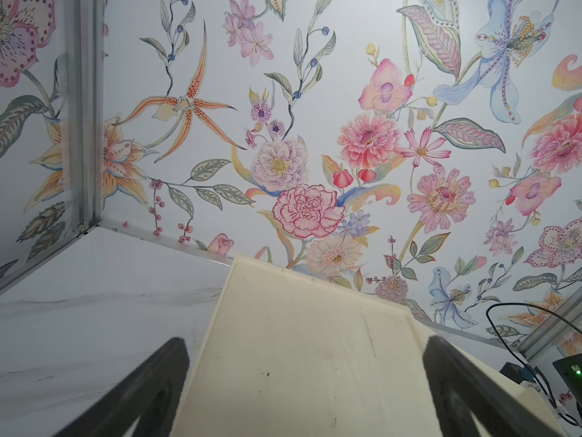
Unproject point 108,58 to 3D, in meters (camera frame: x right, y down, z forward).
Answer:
(-0.312, -0.260, 0.440)

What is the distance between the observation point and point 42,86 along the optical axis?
39.4 cm

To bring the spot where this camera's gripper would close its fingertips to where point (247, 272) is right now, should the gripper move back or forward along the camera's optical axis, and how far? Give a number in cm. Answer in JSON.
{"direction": "forward", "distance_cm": 13.4}

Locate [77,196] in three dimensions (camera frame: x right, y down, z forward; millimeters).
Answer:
(-423, -42, 519)

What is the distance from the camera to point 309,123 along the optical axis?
18.61 inches

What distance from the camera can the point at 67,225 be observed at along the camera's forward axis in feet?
1.749

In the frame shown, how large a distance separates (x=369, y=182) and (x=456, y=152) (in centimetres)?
18.5

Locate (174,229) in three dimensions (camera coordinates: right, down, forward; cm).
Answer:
(-26.3, 2.3, 58.0)

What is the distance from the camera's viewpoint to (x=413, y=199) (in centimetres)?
53.3

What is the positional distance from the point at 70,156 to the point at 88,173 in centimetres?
3.6

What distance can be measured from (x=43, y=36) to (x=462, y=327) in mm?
1064

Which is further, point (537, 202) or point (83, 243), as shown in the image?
point (537, 202)

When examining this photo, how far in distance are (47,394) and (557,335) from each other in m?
1.072

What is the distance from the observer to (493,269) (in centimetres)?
60.3

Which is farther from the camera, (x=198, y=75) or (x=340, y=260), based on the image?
(x=340, y=260)

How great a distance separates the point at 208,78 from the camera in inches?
17.60

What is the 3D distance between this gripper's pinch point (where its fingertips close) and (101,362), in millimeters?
370

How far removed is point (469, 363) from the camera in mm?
75

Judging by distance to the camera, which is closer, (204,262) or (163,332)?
(163,332)

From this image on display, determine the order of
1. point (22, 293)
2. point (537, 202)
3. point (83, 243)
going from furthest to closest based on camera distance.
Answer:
point (537, 202) → point (83, 243) → point (22, 293)

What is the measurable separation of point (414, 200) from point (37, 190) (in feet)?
2.341

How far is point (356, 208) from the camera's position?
546 millimetres

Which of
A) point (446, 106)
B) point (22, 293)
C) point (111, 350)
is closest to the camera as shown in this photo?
point (111, 350)

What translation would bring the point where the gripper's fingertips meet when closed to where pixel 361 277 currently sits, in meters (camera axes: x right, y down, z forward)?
(0.176, 0.093, 0.526)

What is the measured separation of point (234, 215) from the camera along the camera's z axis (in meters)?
0.560

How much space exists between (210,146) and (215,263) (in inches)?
9.08

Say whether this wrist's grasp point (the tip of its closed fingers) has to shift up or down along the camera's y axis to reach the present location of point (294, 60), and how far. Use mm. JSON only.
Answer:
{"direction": "up", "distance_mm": 310}
